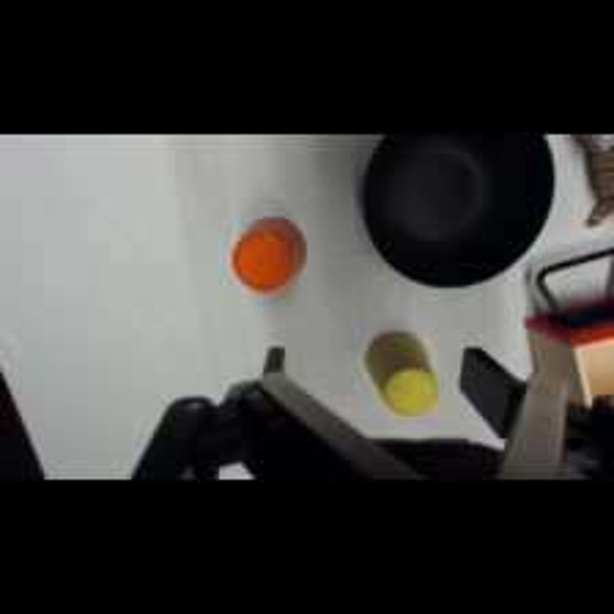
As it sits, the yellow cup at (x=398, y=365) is 8 centimetres tall.
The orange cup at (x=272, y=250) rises 8 centimetres from the tabletop.
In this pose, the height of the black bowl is 6 centimetres.
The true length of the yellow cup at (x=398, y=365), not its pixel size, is 10 centimetres.
